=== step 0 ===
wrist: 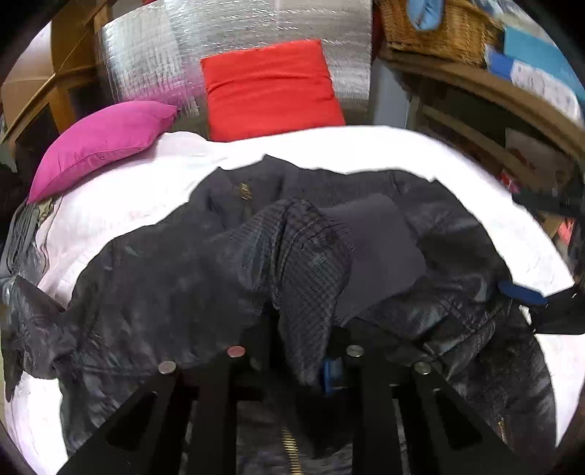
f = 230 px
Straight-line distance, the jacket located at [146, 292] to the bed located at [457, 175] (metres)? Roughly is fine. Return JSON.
{"result_m": 0.51}
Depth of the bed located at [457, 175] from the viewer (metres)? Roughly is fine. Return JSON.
{"result_m": 0.32}
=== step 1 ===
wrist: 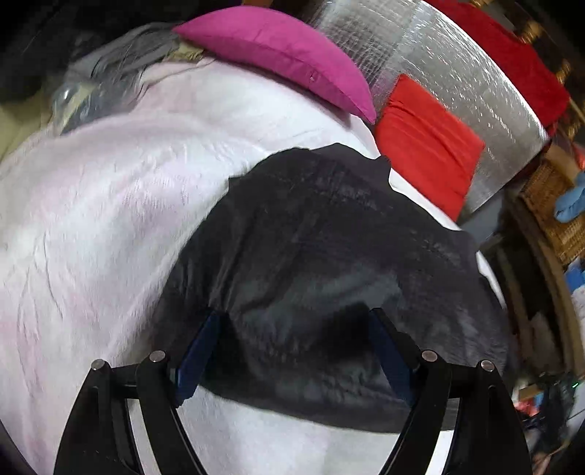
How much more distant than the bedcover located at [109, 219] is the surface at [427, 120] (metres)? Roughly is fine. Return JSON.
{"result_m": 0.38}
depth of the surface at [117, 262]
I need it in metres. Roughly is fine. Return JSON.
{"result_m": 0.14}
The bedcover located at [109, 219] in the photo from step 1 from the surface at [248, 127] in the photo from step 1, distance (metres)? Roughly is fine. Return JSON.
{"result_m": 0.26}
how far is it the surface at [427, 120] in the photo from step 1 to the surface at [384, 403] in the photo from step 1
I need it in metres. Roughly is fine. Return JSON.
{"result_m": 0.77}
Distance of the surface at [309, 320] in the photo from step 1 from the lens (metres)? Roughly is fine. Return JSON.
{"result_m": 0.12}
